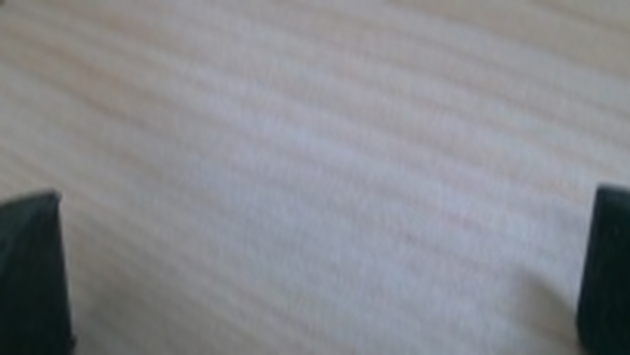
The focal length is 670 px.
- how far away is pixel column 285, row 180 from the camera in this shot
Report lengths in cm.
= 11.6
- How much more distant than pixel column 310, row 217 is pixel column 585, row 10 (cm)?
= 2.7
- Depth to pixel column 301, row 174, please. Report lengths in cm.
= 11.7
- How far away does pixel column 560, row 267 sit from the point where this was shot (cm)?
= 11.2
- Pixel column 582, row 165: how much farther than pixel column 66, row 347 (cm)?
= 2.4
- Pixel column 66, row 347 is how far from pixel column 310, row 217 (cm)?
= 4.4
